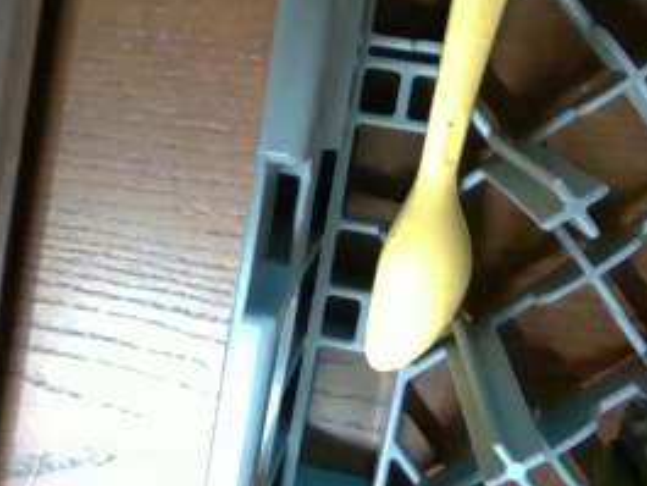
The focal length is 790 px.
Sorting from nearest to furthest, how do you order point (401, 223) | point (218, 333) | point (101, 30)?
point (401, 223) < point (101, 30) < point (218, 333)

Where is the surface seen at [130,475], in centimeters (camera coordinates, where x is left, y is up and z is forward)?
(6.7, -8.0, 27.4)

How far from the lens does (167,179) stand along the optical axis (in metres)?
0.249

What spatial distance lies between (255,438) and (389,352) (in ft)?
0.236

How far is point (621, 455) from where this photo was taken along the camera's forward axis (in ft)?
0.326

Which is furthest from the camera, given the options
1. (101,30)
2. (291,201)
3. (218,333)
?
(218,333)

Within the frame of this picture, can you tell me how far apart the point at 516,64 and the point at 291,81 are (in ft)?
0.369

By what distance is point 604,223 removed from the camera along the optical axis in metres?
0.242

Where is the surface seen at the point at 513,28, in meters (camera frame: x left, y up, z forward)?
(-0.054, 0.062, 0.232)

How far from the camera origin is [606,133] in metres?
0.236

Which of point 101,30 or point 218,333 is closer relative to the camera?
point 101,30

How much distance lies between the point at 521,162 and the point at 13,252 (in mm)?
165

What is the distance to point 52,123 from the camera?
0.809 ft

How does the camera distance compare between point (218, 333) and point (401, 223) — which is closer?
point (401, 223)

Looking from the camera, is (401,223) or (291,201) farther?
(401,223)

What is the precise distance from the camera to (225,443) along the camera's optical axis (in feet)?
0.521

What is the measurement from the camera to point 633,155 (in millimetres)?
237

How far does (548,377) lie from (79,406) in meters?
0.153

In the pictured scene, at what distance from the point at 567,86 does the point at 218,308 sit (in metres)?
0.126

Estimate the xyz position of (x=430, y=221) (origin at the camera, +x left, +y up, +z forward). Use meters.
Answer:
(-0.028, 0.006, 0.215)

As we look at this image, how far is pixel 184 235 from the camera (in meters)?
0.253

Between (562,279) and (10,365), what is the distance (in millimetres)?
182

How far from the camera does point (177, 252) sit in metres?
0.254
